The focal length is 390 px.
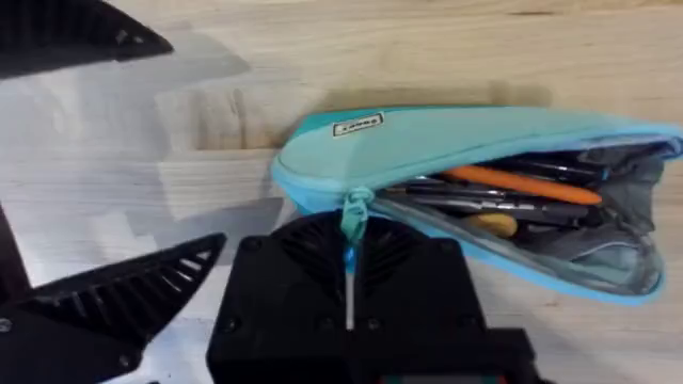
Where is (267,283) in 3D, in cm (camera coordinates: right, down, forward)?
(-2.9, 3.5, 14.2)

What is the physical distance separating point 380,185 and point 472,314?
88 millimetres

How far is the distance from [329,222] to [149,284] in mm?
86

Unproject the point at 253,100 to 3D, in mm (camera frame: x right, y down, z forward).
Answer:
(-70, -65, 294)

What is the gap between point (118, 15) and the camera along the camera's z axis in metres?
0.17

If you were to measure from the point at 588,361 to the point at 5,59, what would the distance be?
39.6 centimetres

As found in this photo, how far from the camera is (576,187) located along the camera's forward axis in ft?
0.82

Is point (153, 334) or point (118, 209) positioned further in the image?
point (118, 209)

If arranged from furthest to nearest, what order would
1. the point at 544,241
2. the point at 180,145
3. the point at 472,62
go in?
1. the point at 180,145
2. the point at 472,62
3. the point at 544,241

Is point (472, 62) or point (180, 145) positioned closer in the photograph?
point (472, 62)

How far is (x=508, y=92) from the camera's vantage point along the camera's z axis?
279mm

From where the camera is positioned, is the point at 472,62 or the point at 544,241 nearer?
the point at 544,241

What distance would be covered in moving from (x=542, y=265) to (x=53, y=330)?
22.5cm

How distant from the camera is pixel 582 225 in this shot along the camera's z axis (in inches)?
9.96

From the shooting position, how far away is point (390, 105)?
0.940 feet

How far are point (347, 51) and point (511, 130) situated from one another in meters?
0.14

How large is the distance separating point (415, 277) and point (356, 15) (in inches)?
8.27

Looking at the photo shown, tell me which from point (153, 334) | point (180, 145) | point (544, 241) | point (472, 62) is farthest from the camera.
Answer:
point (180, 145)

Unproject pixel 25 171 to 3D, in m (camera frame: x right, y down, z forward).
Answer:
(-0.259, -0.012, 0.314)

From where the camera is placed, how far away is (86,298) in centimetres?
16.4

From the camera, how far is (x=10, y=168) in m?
0.32

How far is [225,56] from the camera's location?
11.52 inches

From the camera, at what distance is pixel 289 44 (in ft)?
0.94
